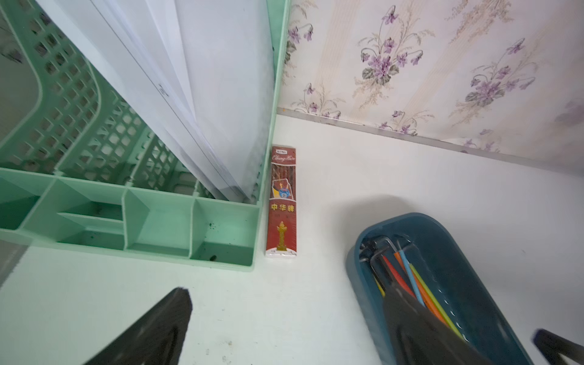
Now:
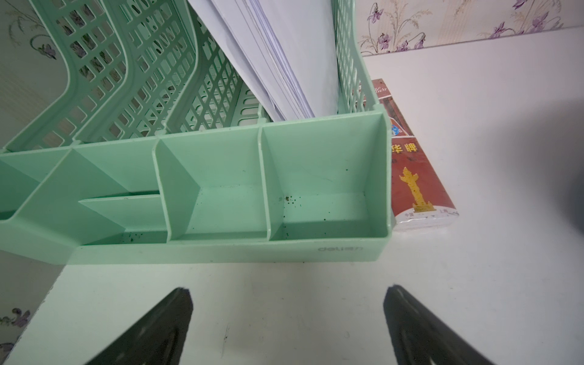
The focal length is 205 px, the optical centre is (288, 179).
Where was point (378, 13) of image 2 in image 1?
[311, 89]
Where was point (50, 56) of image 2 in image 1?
[16, 60]
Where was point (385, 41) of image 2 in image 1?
[314, 107]
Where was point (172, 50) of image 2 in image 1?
hidden
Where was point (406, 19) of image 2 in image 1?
[329, 100]
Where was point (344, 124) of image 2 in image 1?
[241, 207]
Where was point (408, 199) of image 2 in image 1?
[276, 241]
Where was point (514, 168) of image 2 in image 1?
[338, 231]
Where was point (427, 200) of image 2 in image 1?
[285, 244]
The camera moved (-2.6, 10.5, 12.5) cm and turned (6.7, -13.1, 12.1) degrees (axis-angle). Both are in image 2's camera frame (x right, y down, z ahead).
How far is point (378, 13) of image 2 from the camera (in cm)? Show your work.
Match in image 1: (311, 89)
Lens distortion: small, but non-square pixels can throw off triangulation
Estimated depth ≈ 34.3 cm
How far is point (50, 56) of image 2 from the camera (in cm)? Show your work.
Match in image 1: (16, 60)
Lens distortion: small, but non-square pixels can throw off triangulation
Estimated depth ≈ 26.0 cm
